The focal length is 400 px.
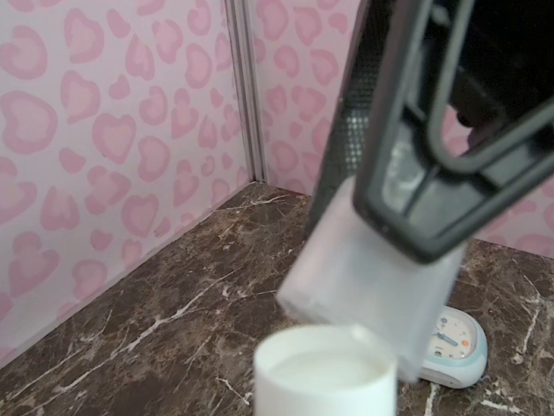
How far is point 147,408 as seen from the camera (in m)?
0.460

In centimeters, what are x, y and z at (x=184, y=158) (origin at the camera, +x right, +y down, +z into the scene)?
(-16.5, -8.5, 76.4)

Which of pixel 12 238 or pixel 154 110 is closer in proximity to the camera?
pixel 12 238

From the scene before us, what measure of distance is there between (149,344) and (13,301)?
192 mm

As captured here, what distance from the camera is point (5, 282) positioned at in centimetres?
55.8

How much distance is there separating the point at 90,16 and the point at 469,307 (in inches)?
25.16

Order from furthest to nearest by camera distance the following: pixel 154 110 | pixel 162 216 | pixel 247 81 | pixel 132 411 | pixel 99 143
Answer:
1. pixel 247 81
2. pixel 162 216
3. pixel 154 110
4. pixel 99 143
5. pixel 132 411

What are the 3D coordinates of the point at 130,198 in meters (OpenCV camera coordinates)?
(-0.235, -0.013, 0.686)

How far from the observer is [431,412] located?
0.409m

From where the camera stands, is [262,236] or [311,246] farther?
[262,236]

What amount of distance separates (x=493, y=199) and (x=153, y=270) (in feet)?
2.140

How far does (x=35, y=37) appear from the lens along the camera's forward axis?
0.536m

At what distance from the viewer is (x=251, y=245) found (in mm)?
693

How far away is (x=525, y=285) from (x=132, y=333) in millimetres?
552

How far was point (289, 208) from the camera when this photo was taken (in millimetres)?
779

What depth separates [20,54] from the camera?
528 millimetres

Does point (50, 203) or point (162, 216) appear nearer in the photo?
point (50, 203)

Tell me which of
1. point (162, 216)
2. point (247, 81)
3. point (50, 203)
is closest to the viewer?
point (50, 203)

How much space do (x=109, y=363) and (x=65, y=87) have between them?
0.343m

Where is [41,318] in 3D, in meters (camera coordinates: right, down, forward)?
(-0.326, 0.147, 0.603)

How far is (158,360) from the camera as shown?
1.682 ft

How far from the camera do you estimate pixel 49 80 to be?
557mm

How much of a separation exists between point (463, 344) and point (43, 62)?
60.6 cm
